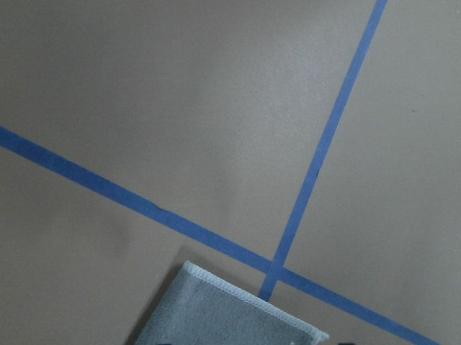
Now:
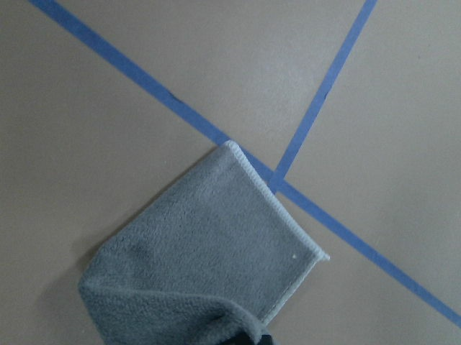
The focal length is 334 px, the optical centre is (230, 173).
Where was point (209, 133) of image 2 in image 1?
[200, 236]
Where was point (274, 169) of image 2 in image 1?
[271, 259]
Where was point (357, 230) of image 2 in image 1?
[367, 302]
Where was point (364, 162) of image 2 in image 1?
[366, 231]
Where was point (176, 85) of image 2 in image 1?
[160, 195]
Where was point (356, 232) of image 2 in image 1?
[365, 304]
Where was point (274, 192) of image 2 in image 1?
[273, 284]
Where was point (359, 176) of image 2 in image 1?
[362, 246]
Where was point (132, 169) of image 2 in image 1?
[125, 290]
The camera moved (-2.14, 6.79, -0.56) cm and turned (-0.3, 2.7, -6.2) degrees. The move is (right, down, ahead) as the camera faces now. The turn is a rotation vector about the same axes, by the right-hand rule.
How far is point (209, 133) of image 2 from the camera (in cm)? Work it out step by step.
Match in image 1: (200, 236)
Lens distortion: small
Without the rotation = (200, 236) rotated by (0.3, -2.7, 6.2) degrees = (178, 230)
Parallax in y = 230 - 133 = 97 px
Pixels from centre = 230 - 173 = 57 px
Depth = (focal length × move down - pixels from centre × move ahead) / parallax = (334 × 6.79 - 57 × (-0.56)) / 97 = (2267.86 - (-31.92)) / 97 = 2299.78 / 97 = 23.7 cm
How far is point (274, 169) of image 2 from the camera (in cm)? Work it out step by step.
Match in image 1: (271, 259)
Lens distortion: small
Without the rotation = (271, 259) rotated by (0.3, -2.7, 6.2) degrees = (246, 260)
Parallax in y = 260 - 169 = 91 px
Pixels from centre = 260 - 173 = 87 px
Depth = (focal length × move down - pixels from centre × move ahead) / parallax = (334 × 6.79 - 87 × (-0.56)) / 91 = (2267.86 - (-48.72)) / 91 = 2316.58 / 91 = 25.5 cm
